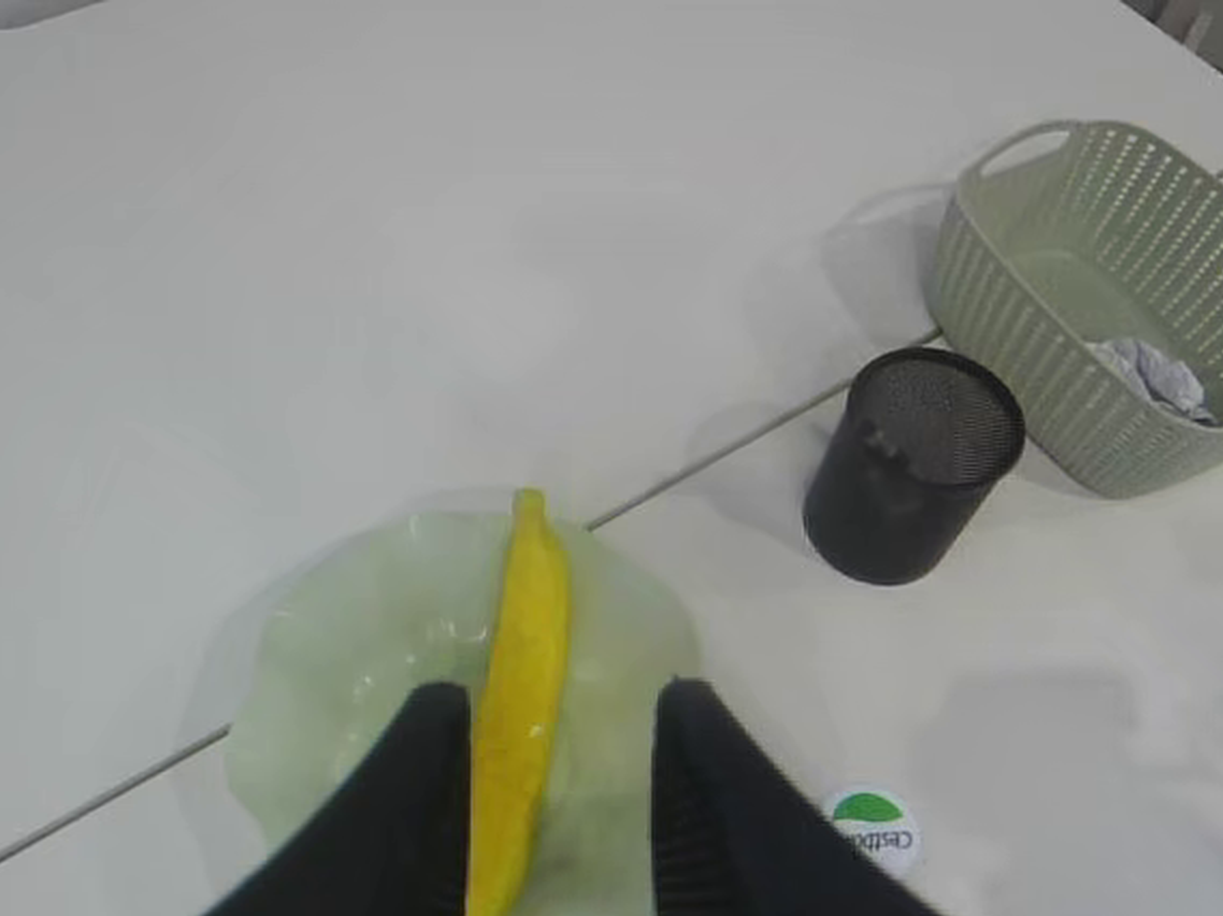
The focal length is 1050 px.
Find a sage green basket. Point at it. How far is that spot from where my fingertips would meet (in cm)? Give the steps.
Where the fingertips would meet: at (563, 758), depth ≈ 12.0 cm
Sage green basket: at (1092, 241), depth ≈ 68.5 cm
Ahead = object depth - fingertip depth = 68.5 - 12.0 = 56.5 cm
Right of the fingertips ≈ 35.0 cm
Down from the fingertips ≈ -18.4 cm
Total distance = sqrt(ahead^2 + right^2 + down^2) = sqrt(56.5^2 + 35.0^2 + (-18.4)^2) = 69.0 cm
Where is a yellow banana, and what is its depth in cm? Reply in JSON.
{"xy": [514, 725], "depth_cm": 49.0}
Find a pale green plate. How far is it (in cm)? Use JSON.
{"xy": [392, 613], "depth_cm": 52.9}
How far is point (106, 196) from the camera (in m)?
0.715
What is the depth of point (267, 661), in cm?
48.7
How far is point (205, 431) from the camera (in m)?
0.617
